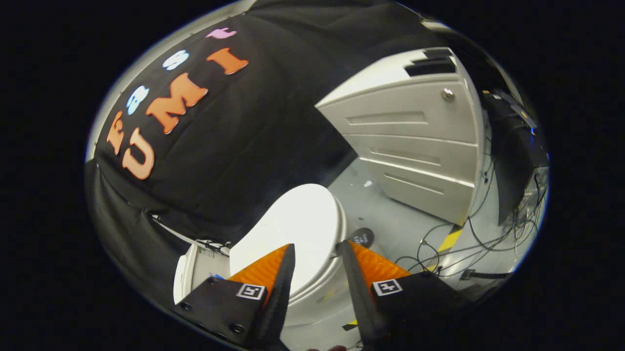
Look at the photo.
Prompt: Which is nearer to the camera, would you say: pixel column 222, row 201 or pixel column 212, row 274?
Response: That's pixel column 212, row 274.

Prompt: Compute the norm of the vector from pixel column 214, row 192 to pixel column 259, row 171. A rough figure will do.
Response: They're about 16 inches apart.

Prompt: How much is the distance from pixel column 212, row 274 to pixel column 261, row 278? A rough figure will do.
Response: Looks like 21 inches.

